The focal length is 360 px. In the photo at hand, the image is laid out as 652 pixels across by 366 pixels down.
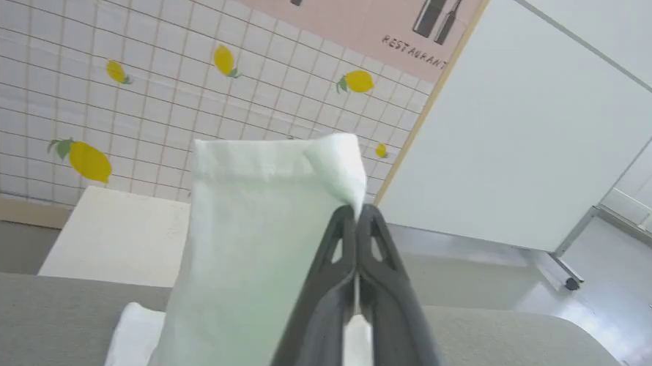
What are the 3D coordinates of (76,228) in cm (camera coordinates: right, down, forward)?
(-48.6, 8.8, 70.9)

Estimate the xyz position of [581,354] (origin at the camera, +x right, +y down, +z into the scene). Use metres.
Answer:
(0.455, 0.307, 0.602)

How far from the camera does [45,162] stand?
0.788 metres

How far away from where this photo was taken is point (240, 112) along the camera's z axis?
0.798 meters

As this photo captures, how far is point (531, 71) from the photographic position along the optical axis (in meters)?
1.041

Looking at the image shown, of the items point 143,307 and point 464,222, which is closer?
point 143,307

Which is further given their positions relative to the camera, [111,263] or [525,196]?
[525,196]

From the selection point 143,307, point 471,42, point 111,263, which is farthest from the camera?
point 471,42

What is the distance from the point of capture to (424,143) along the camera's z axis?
111.7 centimetres

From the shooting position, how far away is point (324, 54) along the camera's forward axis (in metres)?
0.762

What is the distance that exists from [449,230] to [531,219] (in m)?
0.355

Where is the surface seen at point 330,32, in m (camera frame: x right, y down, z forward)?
(0.010, -0.309, 0.741)

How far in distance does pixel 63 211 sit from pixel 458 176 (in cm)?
113.2

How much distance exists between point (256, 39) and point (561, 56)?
2.929ft

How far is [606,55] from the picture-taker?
104.3 cm

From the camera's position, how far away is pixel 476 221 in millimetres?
1353

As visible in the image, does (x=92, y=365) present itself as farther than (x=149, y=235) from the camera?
No

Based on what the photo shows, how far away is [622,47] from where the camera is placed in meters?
1.037

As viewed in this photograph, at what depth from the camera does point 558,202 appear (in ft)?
4.481

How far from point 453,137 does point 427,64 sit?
0.379 m

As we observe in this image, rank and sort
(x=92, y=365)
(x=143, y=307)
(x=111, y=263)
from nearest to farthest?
1. (x=92, y=365)
2. (x=143, y=307)
3. (x=111, y=263)

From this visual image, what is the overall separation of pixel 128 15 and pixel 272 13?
0.261m

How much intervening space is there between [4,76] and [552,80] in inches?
53.47
